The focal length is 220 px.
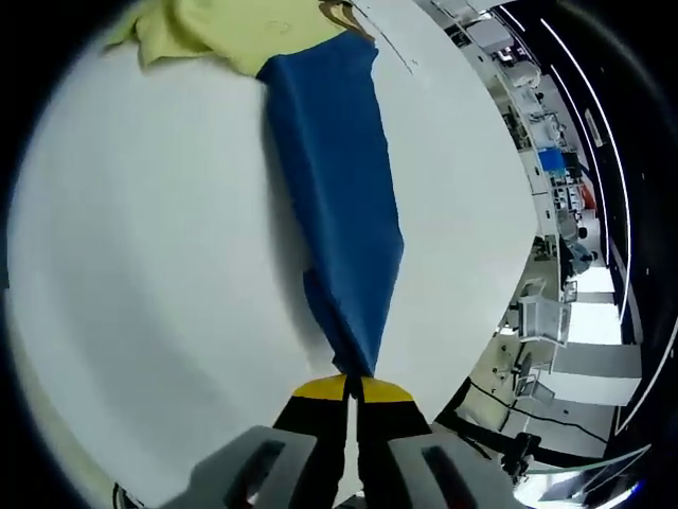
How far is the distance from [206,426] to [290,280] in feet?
0.390

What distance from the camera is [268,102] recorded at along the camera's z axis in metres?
0.125

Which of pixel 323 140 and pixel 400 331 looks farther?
pixel 400 331

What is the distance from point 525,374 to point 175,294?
3.475 metres

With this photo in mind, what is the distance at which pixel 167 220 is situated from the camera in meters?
0.096

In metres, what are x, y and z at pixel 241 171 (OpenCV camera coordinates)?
(-0.070, -0.064, 0.120)

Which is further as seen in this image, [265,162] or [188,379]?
[265,162]

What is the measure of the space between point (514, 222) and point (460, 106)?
28.1 cm

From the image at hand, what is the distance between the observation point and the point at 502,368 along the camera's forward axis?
2217mm

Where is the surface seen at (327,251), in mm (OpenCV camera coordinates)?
(-14, -12, 134)

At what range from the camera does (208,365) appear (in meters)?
0.106

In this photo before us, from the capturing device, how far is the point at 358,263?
148 mm

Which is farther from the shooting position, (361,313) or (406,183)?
(406,183)

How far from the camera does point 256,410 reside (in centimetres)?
11.9

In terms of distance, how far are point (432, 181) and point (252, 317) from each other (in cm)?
22.4

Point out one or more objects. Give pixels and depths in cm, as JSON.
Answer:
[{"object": "blue sleeve", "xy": [343, 203], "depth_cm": 14.7}]

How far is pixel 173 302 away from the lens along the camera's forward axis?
9.7 cm

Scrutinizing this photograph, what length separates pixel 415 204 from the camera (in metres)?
0.207
